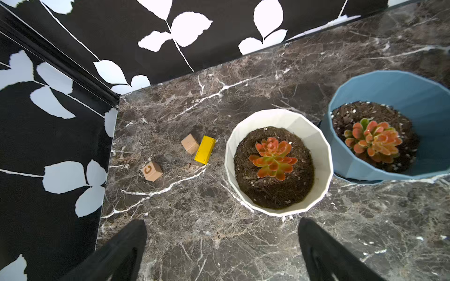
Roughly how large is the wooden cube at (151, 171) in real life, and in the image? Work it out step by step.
Real size ≈ 4.1 cm
Edges: (146, 164), (157, 178)
Size in the image = √((157 - 146)² + (178 - 164)²) = 18 px
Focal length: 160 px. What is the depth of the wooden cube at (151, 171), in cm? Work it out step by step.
Distance from the camera = focal length × real size / size in the image = 160 × 4.1 / 18 = 36.4 cm
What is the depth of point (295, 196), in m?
0.23
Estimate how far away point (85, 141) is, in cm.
43.9
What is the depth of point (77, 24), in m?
0.36
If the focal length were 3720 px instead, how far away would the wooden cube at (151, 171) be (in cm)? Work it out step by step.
Distance from the camera = focal length × real size / size in the image = 3720 × 4.1 / 18 = 847.3 cm
